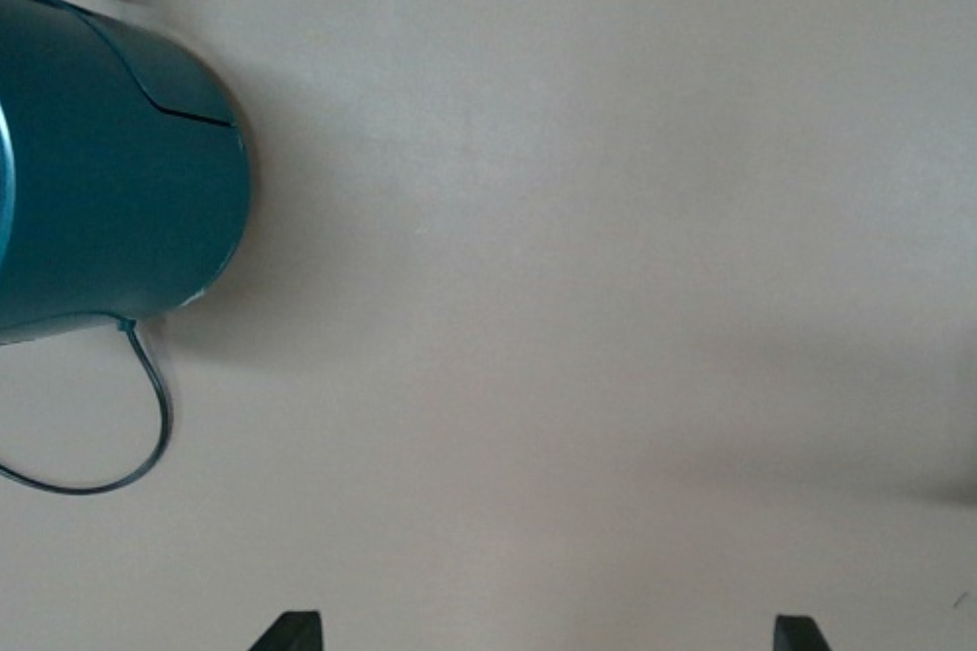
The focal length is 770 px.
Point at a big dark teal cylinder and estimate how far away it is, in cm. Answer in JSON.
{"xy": [113, 217], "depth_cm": 45.4}
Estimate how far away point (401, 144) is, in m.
0.61
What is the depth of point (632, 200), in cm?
61.6
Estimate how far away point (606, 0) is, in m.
0.59
